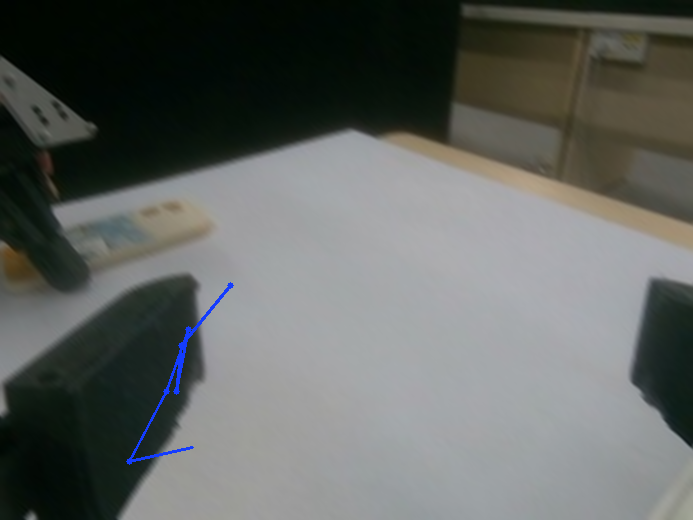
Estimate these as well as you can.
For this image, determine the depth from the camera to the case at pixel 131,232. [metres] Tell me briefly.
Somewhere near 0.45 m.
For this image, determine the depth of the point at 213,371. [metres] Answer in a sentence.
The camera is 0.30 m from the point at 213,371.
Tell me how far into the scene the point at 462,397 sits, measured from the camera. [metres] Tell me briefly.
0.26 m, roughly.
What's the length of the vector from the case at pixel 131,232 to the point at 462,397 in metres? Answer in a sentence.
That's roughly 0.34 m.
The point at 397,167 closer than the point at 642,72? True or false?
true
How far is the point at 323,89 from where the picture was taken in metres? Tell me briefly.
About 1.29 m from the camera.
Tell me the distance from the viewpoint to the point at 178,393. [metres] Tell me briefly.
Roughly 0.08 m.
